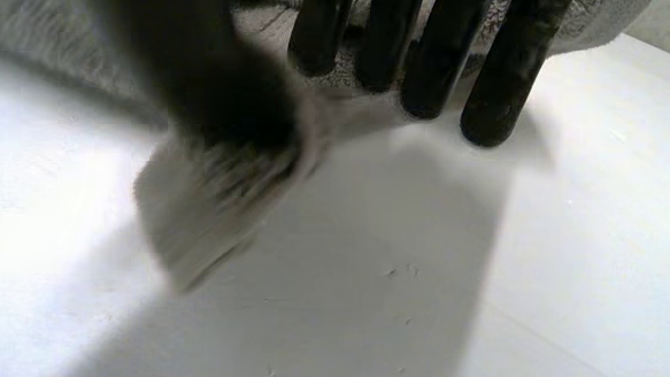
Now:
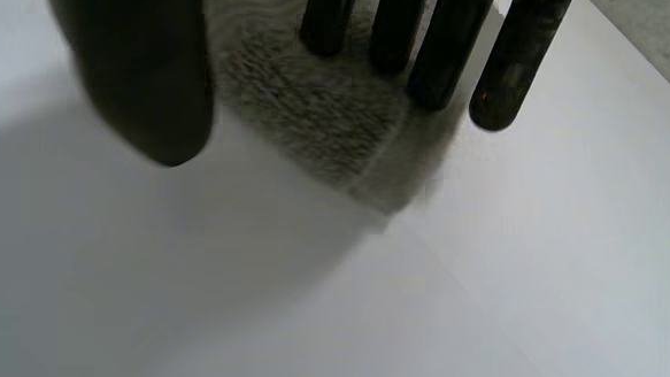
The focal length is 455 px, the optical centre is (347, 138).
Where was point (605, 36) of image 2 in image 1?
[643, 56]
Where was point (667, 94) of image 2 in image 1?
out of view
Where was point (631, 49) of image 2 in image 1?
out of view
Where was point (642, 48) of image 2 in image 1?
out of view
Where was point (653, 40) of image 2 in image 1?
out of view
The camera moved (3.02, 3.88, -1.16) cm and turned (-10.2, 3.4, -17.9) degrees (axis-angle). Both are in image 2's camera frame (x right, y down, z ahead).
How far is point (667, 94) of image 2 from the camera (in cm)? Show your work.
In image 1: out of view, so can't triangulate
Depth by eye ≈ 50.3 cm
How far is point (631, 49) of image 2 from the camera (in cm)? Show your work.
In image 1: out of view, so can't triangulate
Depth by eye ≈ 53.4 cm
